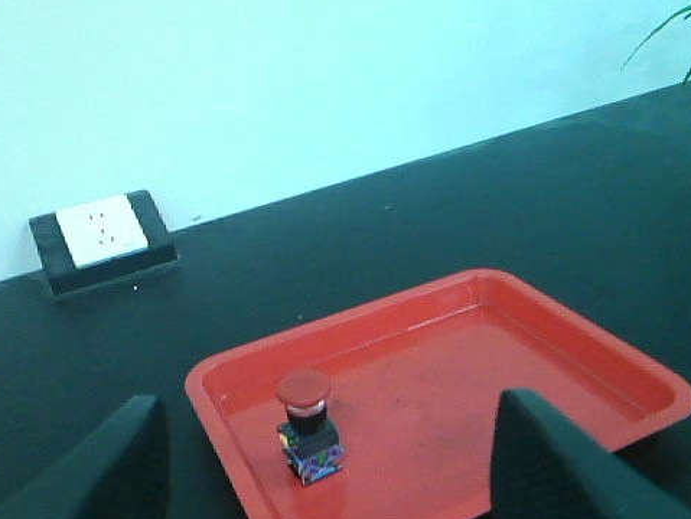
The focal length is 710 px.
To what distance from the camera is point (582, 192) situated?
93.8 cm

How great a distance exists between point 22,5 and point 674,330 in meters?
0.737

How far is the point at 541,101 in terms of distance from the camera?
1.202 m

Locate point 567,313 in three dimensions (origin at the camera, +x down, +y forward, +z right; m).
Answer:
(0.047, 0.627, 0.193)

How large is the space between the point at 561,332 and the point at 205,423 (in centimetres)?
31.0

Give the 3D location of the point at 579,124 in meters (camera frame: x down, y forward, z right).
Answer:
(-0.222, 1.187, 0.384)

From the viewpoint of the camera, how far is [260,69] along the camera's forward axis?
36.82 inches

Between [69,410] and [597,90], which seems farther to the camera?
[597,90]

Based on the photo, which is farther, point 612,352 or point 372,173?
point 372,173

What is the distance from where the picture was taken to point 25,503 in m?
0.082

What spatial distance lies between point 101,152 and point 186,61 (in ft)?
0.502

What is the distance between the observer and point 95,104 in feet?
2.792

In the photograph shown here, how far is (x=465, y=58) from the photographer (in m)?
1.090

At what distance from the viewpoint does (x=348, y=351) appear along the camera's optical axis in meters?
0.657

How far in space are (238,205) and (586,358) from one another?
54.7cm

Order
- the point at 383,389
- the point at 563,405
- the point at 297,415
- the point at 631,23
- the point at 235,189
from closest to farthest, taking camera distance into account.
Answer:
the point at 297,415, the point at 563,405, the point at 383,389, the point at 235,189, the point at 631,23

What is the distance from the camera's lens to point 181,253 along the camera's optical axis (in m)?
0.894

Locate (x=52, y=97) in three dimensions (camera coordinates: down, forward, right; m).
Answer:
(-0.187, 0.825, -0.337)

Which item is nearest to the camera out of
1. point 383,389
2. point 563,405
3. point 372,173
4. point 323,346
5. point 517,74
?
point 563,405

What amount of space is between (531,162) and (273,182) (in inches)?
14.89

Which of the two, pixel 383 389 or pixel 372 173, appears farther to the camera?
pixel 372 173

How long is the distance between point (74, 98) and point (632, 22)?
36.39 inches

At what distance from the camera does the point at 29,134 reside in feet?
2.718
